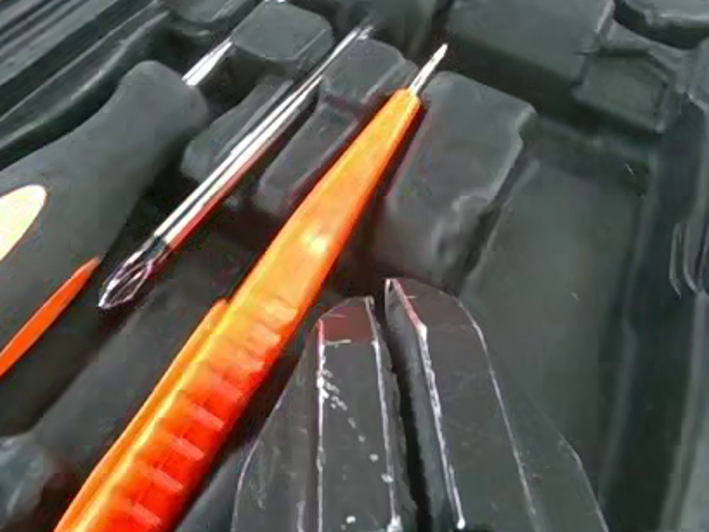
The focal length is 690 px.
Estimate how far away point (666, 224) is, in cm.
13.0
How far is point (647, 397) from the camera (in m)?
0.11
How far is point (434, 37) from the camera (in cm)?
16.2
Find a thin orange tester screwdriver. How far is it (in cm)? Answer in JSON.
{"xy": [252, 340], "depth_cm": 10.1}
